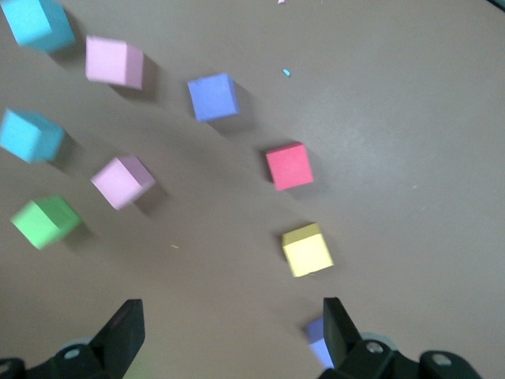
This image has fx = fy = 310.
to reach the blue foam cube at (213, 92) the gripper should move how much each direction in its frame
(A) right: 0.048 metres, down: 0.172 metres, forward: 0.318 metres
(B) left: 0.048 metres, down: 0.172 metres, forward: 0.318 metres
(C) right: 0.048 metres, up: 0.172 metres, forward: 0.318 metres
(D) left: 0.048 metres, up: 0.172 metres, forward: 0.318 metres
-> (D) left: 0.048 metres, up: 0.172 metres, forward: 0.318 metres
What offset, measured in the gripper's frame, separates the fingertips from the red block?
(A) right: 0.066 metres, down: 0.069 metres, forward: 0.314 metres
(B) right: 0.066 metres, up: 0.069 metres, forward: 0.314 metres
(C) left: 0.066 metres, up: 0.069 metres, forward: 0.314 metres
(D) left: 0.066 metres, down: 0.069 metres, forward: 0.314 metres
-> (B) right: 0.066 metres, up: 0.069 metres, forward: 0.314 metres
How far into the scene is the pale pink cube at (114, 62), counting from the camera?
(A) 0.462 metres
(B) 0.220 metres
-> (A) 0.462 metres
Need to align with the pale pink cube at (114, 62): what's my horizontal and vertical correction?
(A) left: 0.199 metres, down: 0.219 metres
(B) left: 0.199 metres, up: 0.219 metres
(C) right: 0.199 metres, down: 0.219 metres
(D) right: 0.199 metres, up: 0.219 metres
-> (B) left: 0.199 metres, up: 0.219 metres
